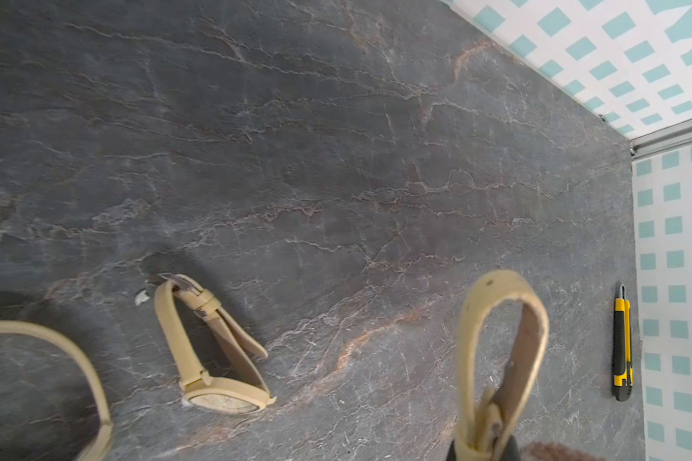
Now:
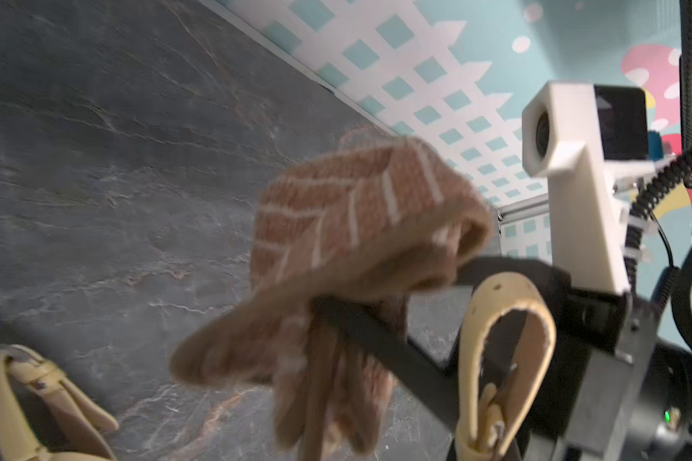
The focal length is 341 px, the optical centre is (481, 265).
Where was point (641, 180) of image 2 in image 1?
moved
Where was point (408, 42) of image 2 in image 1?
out of view
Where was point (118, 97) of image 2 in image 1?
[245, 25]
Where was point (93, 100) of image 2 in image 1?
[224, 30]
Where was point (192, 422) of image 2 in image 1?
[329, 356]
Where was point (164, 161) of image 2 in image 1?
[289, 93]
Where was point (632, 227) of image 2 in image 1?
moved
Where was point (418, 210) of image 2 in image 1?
moved
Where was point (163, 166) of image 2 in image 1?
[289, 98]
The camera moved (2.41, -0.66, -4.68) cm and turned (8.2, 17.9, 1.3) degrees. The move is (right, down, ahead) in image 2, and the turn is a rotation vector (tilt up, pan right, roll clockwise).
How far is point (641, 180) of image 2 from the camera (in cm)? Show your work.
Same point in image 1: it moved, so can't triangulate
Estimated depth ≈ 14.8 cm
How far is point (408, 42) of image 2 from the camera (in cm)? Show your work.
Same point in image 1: out of view, so can't triangulate
Estimated depth ≈ 37.4 cm
